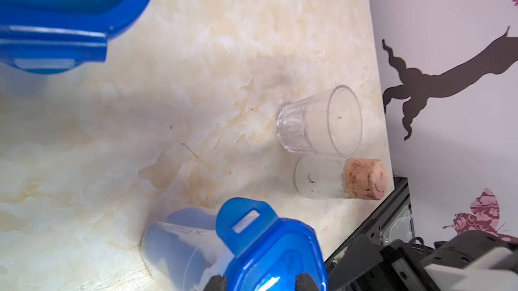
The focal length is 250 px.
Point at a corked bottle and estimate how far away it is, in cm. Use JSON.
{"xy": [326, 177], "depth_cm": 33.3}
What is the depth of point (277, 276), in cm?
13.6
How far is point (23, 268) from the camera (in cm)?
17.2
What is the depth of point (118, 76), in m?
0.22
